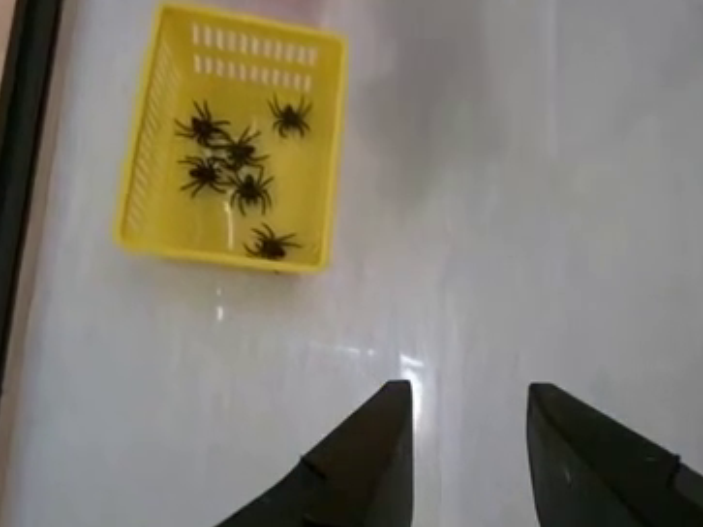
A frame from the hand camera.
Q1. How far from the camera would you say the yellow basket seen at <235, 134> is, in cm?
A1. 42.1 cm.

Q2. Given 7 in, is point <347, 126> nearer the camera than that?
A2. Nope.

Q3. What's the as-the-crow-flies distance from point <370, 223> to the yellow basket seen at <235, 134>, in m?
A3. 0.104 m.

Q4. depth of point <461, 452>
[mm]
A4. 390 mm.

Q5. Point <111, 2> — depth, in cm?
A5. 43.8 cm.

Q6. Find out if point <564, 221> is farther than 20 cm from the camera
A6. Yep.

